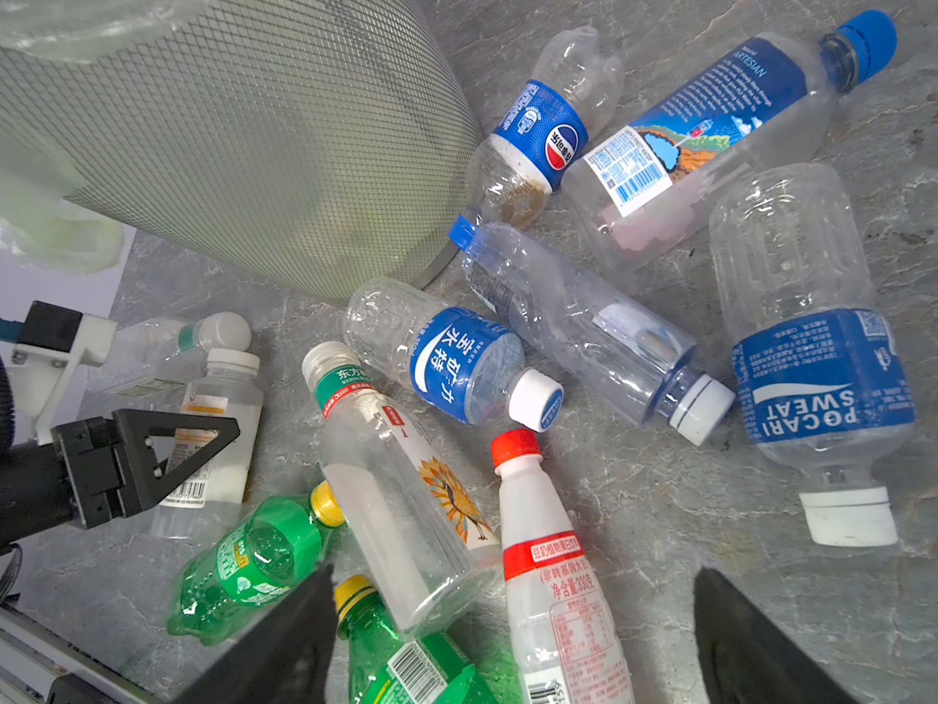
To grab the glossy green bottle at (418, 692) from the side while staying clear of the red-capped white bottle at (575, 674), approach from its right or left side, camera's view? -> left
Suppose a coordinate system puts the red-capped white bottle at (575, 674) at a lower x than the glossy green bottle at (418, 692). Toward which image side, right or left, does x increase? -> left
